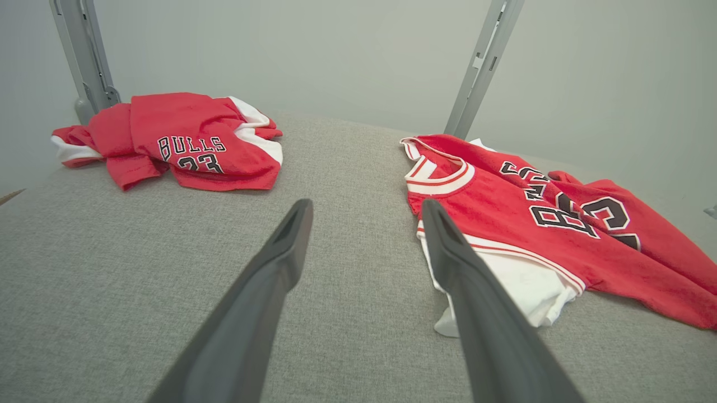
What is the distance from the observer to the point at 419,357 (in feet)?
0.62

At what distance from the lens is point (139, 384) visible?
0.495 feet

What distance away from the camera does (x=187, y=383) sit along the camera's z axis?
0.165 ft

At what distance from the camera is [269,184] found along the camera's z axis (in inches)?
10.89

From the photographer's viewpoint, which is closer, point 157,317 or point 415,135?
point 157,317

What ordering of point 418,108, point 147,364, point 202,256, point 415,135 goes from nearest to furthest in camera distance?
point 147,364, point 202,256, point 415,135, point 418,108

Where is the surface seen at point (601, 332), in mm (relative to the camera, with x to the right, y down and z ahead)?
(209, 120, 223)

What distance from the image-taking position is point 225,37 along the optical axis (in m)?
0.69

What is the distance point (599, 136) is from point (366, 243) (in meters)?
0.95

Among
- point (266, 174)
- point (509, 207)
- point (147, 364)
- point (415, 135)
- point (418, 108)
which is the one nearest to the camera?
point (147, 364)

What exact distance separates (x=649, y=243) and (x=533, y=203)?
12.8 cm

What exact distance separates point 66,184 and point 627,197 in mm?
608

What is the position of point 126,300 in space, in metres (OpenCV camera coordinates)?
(-0.157, 0.074, 0.180)

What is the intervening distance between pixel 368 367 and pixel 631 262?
0.952ft

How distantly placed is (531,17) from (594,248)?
2.105 feet

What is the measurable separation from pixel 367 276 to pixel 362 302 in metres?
0.02

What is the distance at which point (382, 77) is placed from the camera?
739 mm

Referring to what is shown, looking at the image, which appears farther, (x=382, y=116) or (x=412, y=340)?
(x=382, y=116)

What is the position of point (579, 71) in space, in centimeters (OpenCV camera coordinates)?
(60.2, -32.8, 71.7)

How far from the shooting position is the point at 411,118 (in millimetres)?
803

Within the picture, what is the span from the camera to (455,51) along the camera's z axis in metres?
0.70

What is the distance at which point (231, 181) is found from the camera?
0.916 feet

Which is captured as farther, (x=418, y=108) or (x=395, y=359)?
(x=418, y=108)
